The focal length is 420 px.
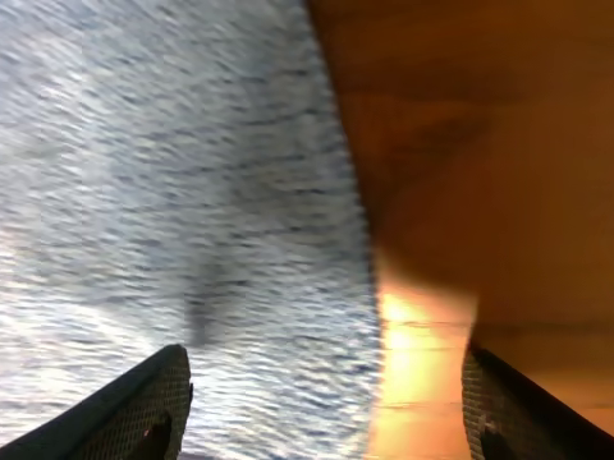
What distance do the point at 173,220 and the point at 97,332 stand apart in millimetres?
45

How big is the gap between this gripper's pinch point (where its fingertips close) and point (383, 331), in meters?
0.018

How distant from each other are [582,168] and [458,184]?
2.2cm

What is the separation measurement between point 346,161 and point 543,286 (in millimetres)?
47

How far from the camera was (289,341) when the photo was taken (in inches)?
4.01

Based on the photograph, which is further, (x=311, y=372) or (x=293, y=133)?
(x=311, y=372)

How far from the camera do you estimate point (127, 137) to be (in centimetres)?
9.0

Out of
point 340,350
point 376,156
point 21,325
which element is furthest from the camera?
point 21,325

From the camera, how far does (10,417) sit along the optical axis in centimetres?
14.0

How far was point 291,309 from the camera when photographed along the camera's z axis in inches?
3.86

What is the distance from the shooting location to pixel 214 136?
0.085 meters

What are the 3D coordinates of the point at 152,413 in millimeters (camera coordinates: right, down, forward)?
(-28, 34, 78)

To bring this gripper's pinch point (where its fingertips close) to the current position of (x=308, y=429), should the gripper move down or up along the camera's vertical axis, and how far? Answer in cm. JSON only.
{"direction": "down", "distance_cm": 2.0}

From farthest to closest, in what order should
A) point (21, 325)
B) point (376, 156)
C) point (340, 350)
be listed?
point (21, 325)
point (340, 350)
point (376, 156)

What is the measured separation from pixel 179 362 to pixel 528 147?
82 mm

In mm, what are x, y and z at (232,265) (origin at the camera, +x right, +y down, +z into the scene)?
(-17, 8, 97)

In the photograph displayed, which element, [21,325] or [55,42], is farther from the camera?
[21,325]

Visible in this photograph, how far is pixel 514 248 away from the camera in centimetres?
8.0

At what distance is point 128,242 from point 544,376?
0.100 meters

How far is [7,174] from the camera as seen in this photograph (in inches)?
3.97

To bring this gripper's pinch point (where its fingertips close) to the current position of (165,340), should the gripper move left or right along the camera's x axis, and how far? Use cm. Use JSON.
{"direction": "left", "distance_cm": 4.1}

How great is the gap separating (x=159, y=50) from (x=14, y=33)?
0.105ft

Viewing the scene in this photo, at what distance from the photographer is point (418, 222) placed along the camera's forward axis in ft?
0.273

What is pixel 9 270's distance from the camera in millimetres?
113

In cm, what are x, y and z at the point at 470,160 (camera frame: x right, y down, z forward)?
(3.0, -1.3, 7.6)

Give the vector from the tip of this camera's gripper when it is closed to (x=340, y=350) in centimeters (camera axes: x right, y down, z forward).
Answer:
(0.5, -0.5, 0.5)

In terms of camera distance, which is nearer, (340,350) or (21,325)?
(340,350)
